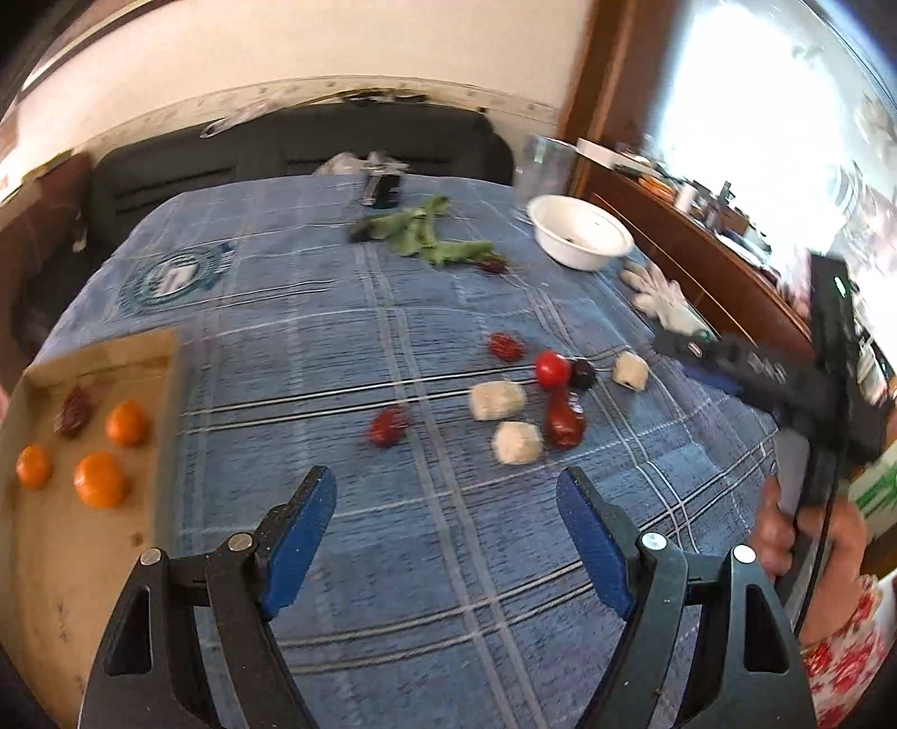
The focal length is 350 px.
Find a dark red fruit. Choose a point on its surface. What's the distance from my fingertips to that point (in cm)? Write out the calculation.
Where the fingertips would meet: at (446, 467), depth ~ 13.1 cm
Dark red fruit: at (505, 347), depth ~ 27.4 cm
Ahead = object depth - fingertip depth = 27.4 - 13.1 = 14.3 cm
Right of the fingertips ~ 4.8 cm
Down from the fingertips ~ -5.9 cm
Straight-line distance = sqrt(ahead**2 + right**2 + down**2) = sqrt(14.3**2 + 4.8**2 + (-5.9)**2) = 16.2 cm
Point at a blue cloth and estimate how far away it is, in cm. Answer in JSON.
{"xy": [447, 603], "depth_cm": 15.0}
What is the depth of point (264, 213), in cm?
41.1
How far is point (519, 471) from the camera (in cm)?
21.3
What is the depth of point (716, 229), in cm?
60.2
